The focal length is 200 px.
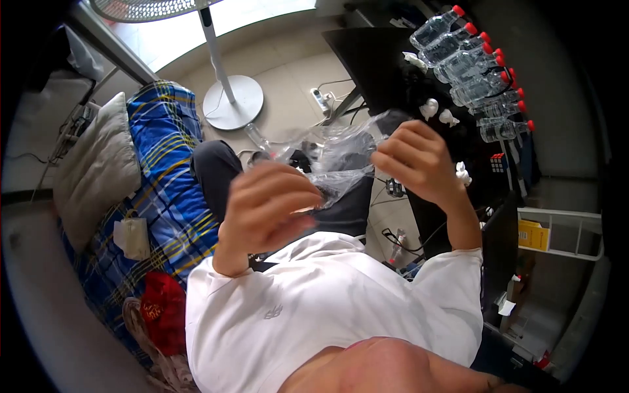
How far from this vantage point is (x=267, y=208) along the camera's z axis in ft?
0.584

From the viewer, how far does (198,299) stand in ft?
0.986

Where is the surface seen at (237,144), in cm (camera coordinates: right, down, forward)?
(-39.5, -35.8, 102.4)

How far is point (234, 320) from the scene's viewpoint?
0.271 m

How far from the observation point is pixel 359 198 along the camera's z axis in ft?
1.981

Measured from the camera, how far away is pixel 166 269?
55.7 cm

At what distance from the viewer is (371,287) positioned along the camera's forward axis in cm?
38.3

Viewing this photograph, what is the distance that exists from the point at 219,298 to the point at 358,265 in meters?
0.331

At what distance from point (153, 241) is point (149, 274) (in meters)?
0.127

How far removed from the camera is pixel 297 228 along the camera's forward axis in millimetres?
199

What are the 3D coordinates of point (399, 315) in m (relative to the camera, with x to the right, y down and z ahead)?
(0.147, 0.171, 0.269)

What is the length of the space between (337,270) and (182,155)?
0.575 meters

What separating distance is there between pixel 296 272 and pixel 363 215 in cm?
28.3

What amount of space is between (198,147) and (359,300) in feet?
1.755

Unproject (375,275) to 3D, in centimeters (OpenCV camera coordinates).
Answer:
(15.4, 15.1, 42.9)

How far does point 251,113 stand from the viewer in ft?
3.292

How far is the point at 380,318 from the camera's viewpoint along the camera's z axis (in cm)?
27.0
